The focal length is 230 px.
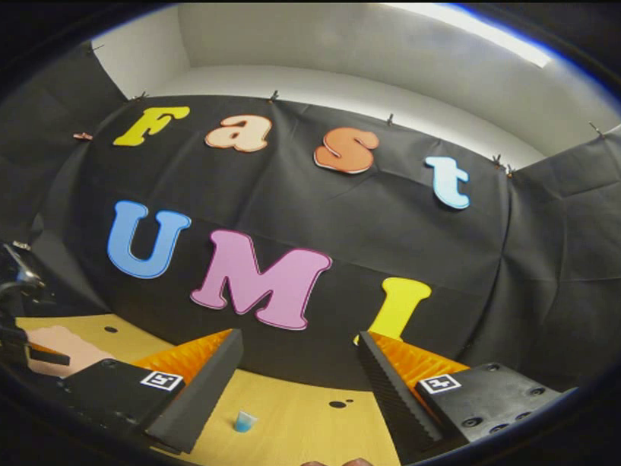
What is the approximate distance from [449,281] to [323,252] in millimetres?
446

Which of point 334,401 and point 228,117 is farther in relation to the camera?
point 228,117

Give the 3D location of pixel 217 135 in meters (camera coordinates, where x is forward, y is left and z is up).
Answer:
(0.773, 0.360, 0.449)

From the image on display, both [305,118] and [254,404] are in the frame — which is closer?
[254,404]

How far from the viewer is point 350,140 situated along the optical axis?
0.769 m

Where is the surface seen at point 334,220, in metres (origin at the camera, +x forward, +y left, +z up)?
(0.691, -0.073, 0.042)

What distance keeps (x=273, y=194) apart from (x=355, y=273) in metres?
0.369

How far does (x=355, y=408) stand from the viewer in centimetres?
55.3

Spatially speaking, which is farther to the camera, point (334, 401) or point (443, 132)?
point (443, 132)

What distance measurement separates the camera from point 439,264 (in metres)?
0.659

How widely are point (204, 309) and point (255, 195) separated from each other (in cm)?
45.1

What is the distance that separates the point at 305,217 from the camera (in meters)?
0.692

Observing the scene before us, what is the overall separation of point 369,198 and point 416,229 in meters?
0.192

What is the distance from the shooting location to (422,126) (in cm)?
83.4

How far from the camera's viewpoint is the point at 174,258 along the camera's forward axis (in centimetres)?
67.3

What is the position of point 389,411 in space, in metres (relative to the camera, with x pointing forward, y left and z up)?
(0.065, -0.038, -0.088)

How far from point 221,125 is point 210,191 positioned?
0.358 meters

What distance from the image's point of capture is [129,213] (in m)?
0.655

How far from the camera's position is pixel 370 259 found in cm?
66.6

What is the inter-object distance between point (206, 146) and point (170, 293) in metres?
0.632

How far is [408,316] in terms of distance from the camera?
24.76 inches
